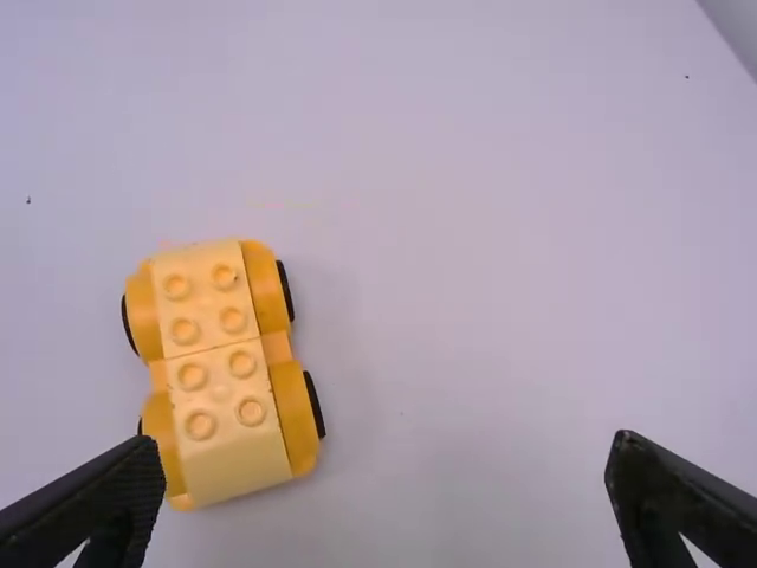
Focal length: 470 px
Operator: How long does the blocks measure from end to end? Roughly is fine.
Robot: 89 mm
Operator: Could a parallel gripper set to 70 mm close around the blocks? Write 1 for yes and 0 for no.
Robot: 1
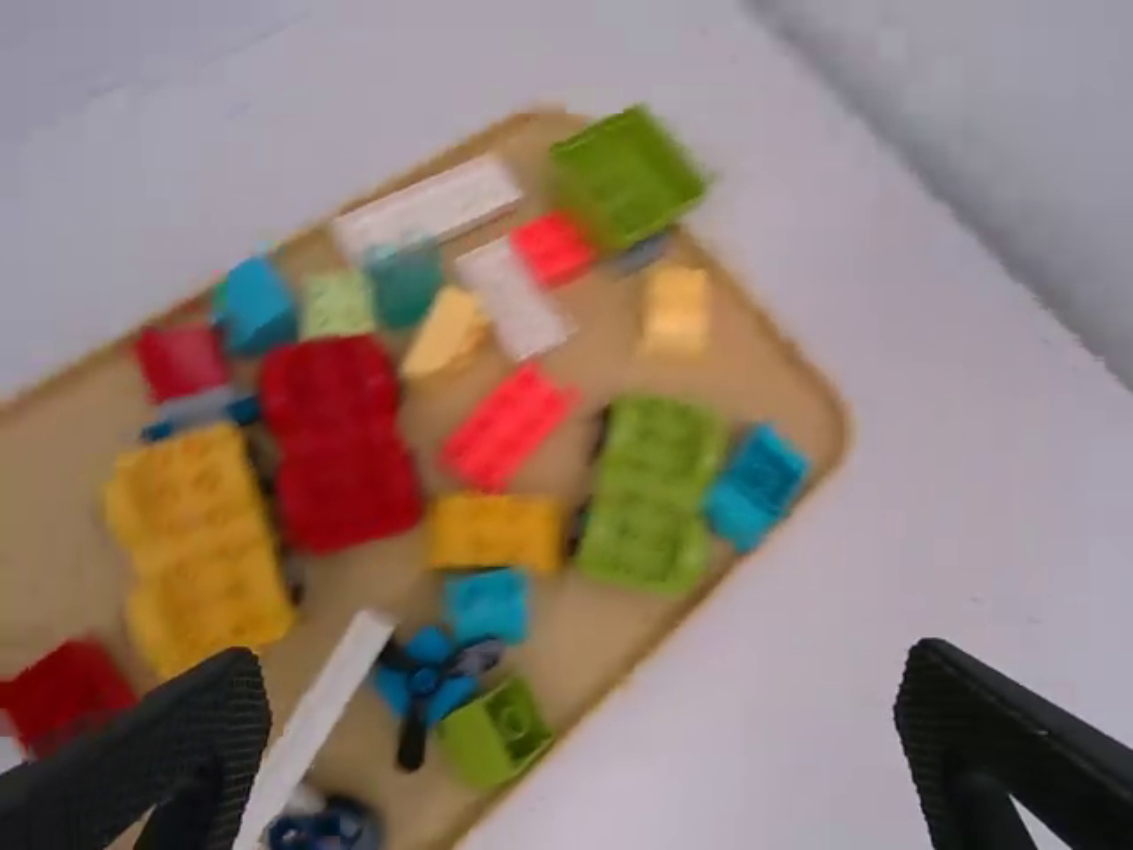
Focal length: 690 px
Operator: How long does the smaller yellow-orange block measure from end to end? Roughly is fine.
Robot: 61 mm
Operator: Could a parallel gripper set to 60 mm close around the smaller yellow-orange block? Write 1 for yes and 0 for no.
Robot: 1
